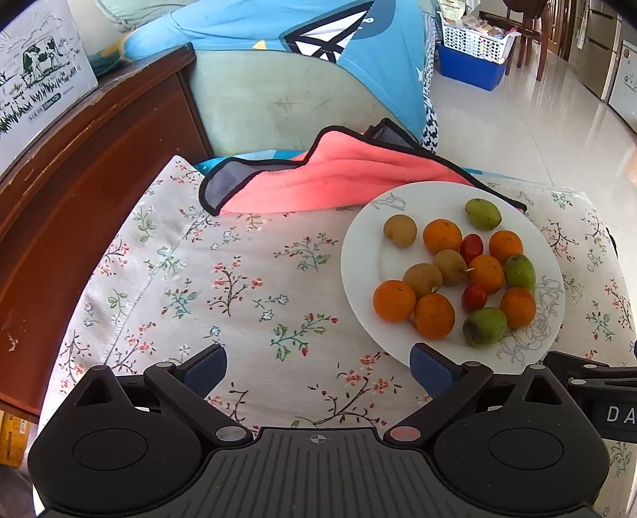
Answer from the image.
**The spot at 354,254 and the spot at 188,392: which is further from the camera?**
Between the spot at 354,254 and the spot at 188,392, the more distant from the lens is the spot at 354,254.

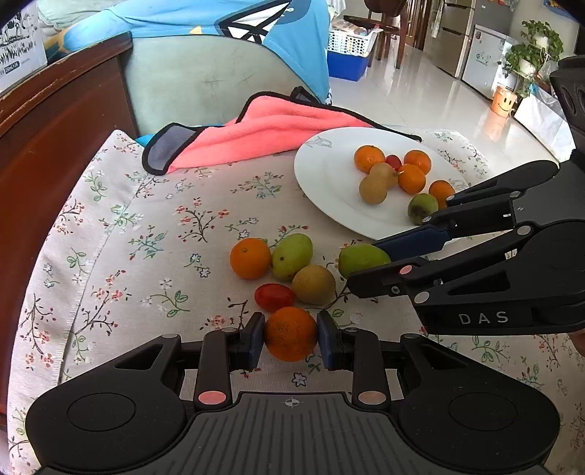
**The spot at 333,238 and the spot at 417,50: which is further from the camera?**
Between the spot at 333,238 and the spot at 417,50, the more distant from the lens is the spot at 417,50.

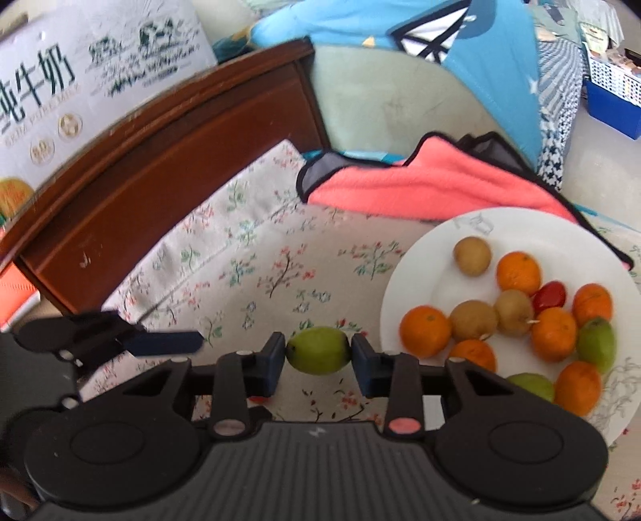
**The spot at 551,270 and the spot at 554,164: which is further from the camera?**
Between the spot at 551,270 and the spot at 554,164, the more distant from the lens is the spot at 554,164.

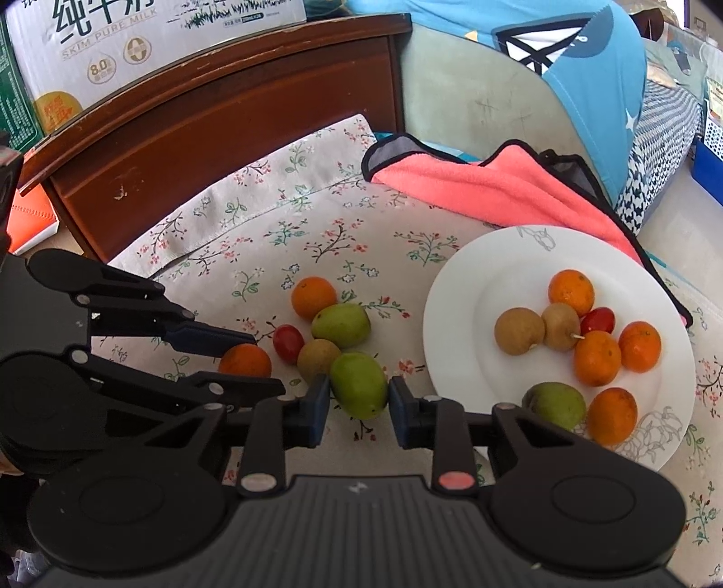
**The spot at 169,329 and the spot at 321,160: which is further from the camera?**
Between the spot at 169,329 and the spot at 321,160, the more distant from the lens is the spot at 321,160.

